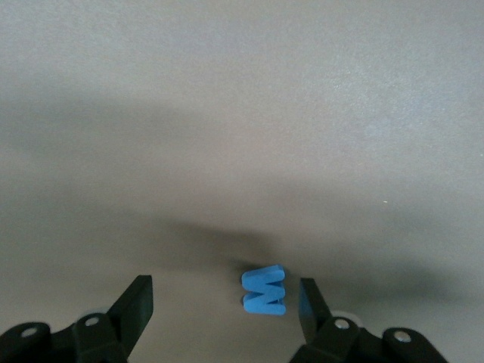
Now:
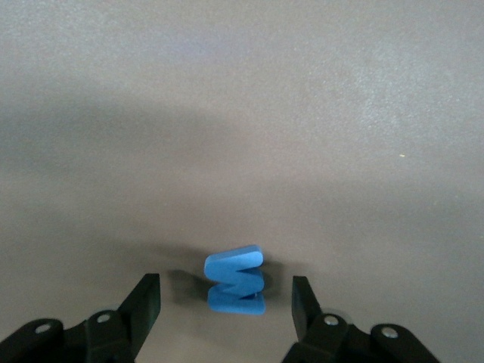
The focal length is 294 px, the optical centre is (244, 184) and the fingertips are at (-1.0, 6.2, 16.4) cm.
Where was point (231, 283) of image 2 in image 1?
[260, 292]
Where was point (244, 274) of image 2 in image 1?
[271, 285]
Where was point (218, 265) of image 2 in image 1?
[252, 279]
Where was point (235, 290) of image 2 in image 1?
[264, 298]
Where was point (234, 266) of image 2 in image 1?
[264, 280]
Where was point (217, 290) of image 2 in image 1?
[250, 297]
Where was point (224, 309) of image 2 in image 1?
[255, 311]
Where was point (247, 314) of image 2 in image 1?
[272, 314]
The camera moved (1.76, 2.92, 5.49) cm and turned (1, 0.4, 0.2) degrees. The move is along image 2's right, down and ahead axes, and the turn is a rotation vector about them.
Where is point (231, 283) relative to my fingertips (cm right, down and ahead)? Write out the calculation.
Match in image 1: (260, 292)
Lens distortion: small
Corrected for the turn = (260, 292) rotated by (-1, -0.4, -0.2) degrees = (258, 298)
Parallax in x = 258 - 231 = 27 px
Pixels from centre = 258 - 244 = 14 px
Depth = (focal length * move right - pixels from centre * move ahead) / parallax = (294 * 1.76 - 14 * 5.49) / 27 = (517.44 - 76.86) / 27 = 440.58 / 27 = 16.3 cm
Right of the camera = (x - centre x) * depth / focal length = (231 - 244) * 16.3 / 294 = -0.7 cm
Down from the camera = (y - centre y) * depth / focal length = (283 - 184) * 16.3 / 294 = 5.5 cm
From the fingertips = (right, down, depth) - fingertips = (-0.7, 5.5, 16.3) - (-1.0, 6.2, 16.4) = (0.3, -0.7, -0.1) cm
Would the fingertips close on that exact spot? yes
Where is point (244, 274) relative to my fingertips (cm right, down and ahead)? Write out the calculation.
Match in image 1: (271, 285)
Lens distortion: small
Corrected for the turn = (271, 285) rotated by (-1, -0.4, -0.2) degrees = (269, 291)
Parallax in x = 269 - 244 = 25 px
Pixels from centre = 269 - 244 = 25 px
Depth = (focal length * move right - pixels from centre * move ahead) / parallax = (294 * 1.76 - 25 * 5.49) / 25 = (517.44 - 137.25) / 25 = 380.19 / 25 = 15.2 cm
Right of the camera = (x - centre x) * depth / focal length = (244 - 244) * 15.2 / 294 = 0.0 cm
Down from the camera = (y - centre y) * depth / focal length = (274 - 184) * 15.2 / 294 = 4.7 cm
From the fingertips = (right, down, depth) - fingertips = (0.0, 4.7, 15.2) - (-1.0, 6.2, 16.4) = (1.0, -1.5, -1.2) cm
Would the fingertips close on that exact spot? maybe
